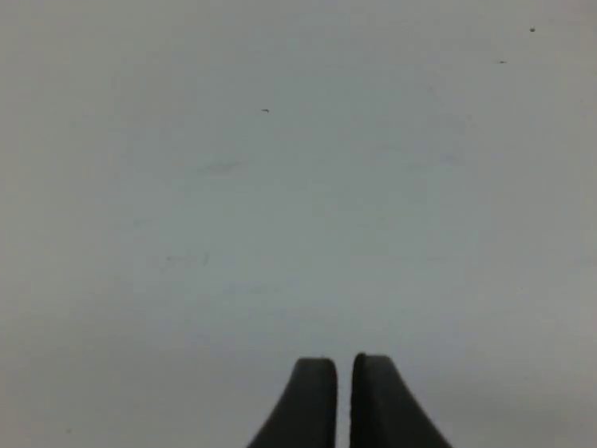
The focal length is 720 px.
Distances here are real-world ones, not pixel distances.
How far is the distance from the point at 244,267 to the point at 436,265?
80 millimetres

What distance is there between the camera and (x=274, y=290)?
286 mm

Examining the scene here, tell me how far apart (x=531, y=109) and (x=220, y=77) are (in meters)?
0.169

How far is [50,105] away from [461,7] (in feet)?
0.863

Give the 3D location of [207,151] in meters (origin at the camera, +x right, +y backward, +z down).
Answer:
(-0.043, -0.346, -0.035)

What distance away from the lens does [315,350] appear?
26.6 cm

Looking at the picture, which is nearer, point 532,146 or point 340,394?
point 340,394

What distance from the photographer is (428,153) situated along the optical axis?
13.93 inches

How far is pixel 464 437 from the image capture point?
24.3 cm

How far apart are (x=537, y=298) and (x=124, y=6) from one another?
0.992ft

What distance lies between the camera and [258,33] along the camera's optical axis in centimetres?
42.8

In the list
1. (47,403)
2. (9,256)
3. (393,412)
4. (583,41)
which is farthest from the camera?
(583,41)

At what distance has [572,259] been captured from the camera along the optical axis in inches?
12.04

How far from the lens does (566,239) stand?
314mm

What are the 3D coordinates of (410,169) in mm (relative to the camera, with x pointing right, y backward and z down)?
(54, -344, -26)

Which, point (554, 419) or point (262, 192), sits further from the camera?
point (262, 192)

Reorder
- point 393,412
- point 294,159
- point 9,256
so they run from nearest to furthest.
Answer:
point 393,412 → point 9,256 → point 294,159

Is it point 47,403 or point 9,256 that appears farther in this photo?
point 9,256

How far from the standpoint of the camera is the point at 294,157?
0.347m

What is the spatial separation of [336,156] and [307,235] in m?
0.056

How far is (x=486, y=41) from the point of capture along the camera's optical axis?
0.436 m

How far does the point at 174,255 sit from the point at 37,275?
53mm

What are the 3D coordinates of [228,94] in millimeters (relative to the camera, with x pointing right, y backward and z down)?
(-37, -381, -68)
